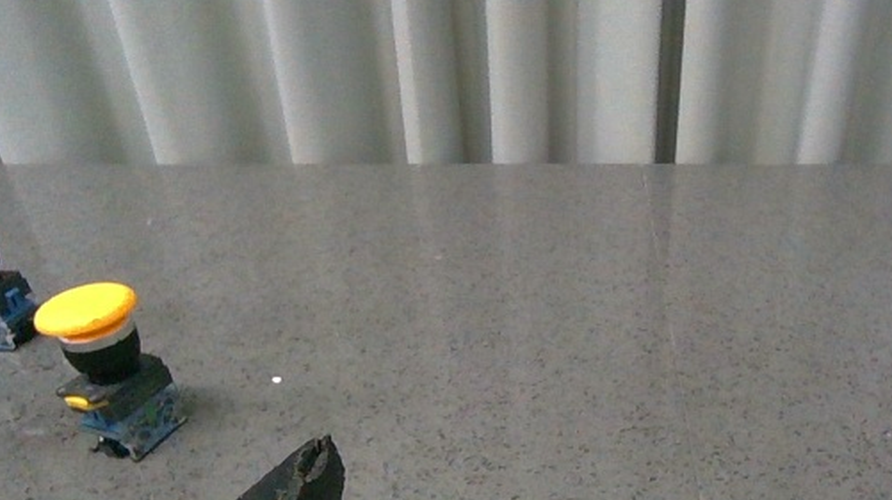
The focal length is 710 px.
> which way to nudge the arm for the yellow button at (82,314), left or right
left
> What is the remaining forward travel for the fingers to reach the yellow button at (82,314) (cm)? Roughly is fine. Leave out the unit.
17
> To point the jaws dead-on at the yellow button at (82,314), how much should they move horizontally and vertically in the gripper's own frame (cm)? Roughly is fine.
left by 20, then down by 8
